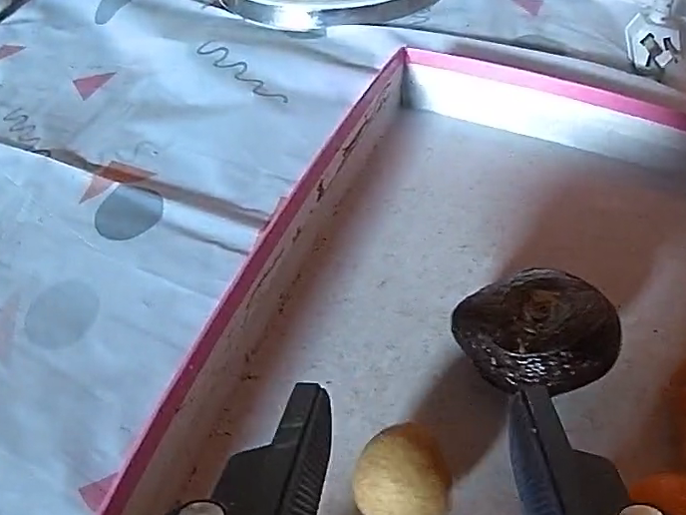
[request] Edge to edge, how wide is the dark wrinkled fruit near 534,328? Report lengths in cm.
[reply] 4.5 centimetres
[request] At what distance from the camera does the dark wrinkled fruit near 534,328 appear? Report lengths in cm.
[reply] 16.8 centimetres
